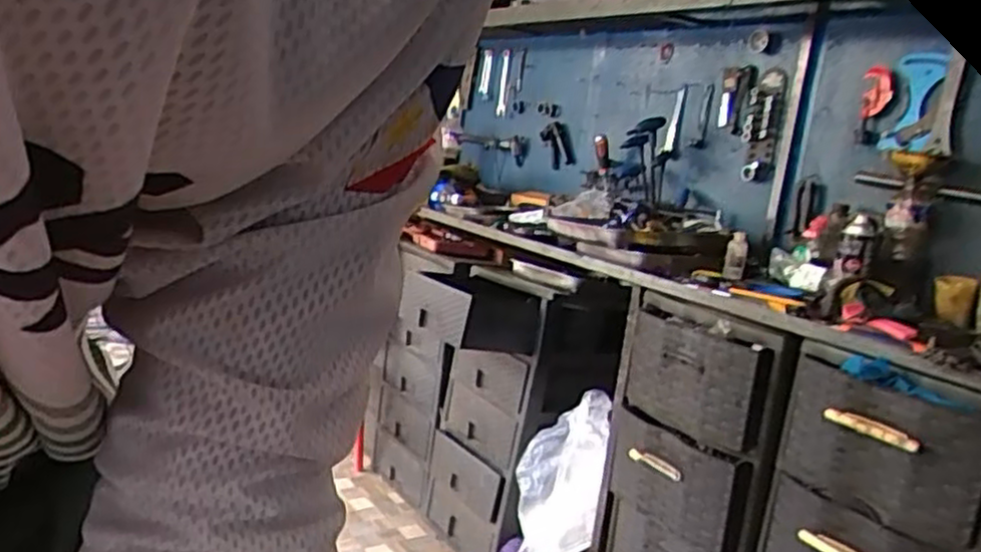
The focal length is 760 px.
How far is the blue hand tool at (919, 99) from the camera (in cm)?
143.4
